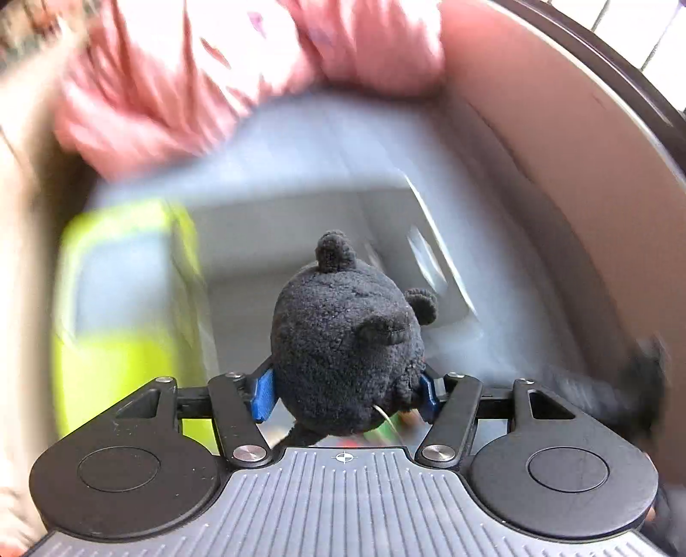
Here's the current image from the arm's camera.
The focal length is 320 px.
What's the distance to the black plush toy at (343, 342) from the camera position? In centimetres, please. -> 10.5 cm
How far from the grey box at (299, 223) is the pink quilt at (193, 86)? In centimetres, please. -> 28.0 cm
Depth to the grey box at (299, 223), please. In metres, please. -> 0.475 m
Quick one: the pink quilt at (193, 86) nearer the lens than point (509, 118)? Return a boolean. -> true
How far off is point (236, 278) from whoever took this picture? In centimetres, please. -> 42.0 cm
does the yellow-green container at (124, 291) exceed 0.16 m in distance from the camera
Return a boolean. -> true
